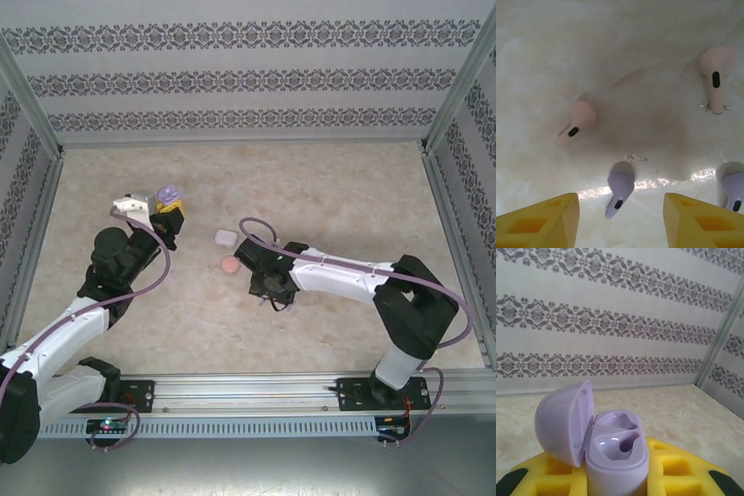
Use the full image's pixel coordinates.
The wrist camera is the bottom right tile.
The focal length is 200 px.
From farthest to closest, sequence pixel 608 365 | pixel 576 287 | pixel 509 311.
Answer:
pixel 608 365 > pixel 576 287 > pixel 509 311

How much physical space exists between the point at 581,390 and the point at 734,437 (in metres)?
0.654

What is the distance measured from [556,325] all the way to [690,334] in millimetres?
493

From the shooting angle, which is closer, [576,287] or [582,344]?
[576,287]

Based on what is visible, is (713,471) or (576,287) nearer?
(713,471)

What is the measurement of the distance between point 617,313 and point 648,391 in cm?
29.3

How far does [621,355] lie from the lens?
2.138ft

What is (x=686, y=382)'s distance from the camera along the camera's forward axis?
2.955ft

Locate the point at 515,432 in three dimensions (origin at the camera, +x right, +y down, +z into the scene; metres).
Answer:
(-0.214, 0.124, 0.407)

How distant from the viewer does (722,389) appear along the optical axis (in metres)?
0.836

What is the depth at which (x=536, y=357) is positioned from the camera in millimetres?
520

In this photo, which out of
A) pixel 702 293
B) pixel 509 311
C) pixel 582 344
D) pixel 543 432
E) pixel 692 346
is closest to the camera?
pixel 543 432

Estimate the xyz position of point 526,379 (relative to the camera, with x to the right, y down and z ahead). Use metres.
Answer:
(-0.249, 0.020, 0.533)

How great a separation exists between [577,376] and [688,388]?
1.487ft

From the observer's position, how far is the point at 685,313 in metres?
0.698

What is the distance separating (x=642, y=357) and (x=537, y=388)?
0.353 meters

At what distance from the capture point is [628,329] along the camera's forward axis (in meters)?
0.616

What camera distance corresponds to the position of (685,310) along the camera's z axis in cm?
69.1

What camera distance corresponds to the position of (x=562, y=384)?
0.596m

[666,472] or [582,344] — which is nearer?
[666,472]

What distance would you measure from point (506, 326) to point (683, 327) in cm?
55.9

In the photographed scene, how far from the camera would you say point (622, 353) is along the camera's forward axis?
25.60 inches

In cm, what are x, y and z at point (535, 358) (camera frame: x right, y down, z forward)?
(-21.7, -3.5, 52.0)
